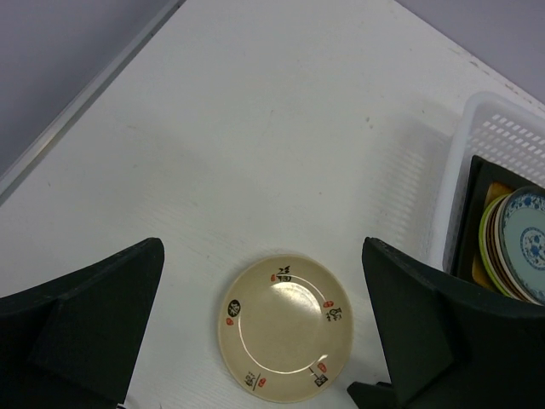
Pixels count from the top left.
### What's the distance from my viewpoint to the bin near <502, 128> in cm?
41.2

### What's the distance from my viewpoint to the spot at <84, 109> in cm?
38.0

### What's the distance from my viewpoint to the spot at <31, 166> in cm?
35.2

### What's the distance from my viewpoint to the spot at <375, 280> in cm?
13.0

### What's the distance from my viewpoint to the spot at <312, 269> in cm?
38.1

### What's the distance from my viewpoint to the spot at <490, 84> in cm?
54.3

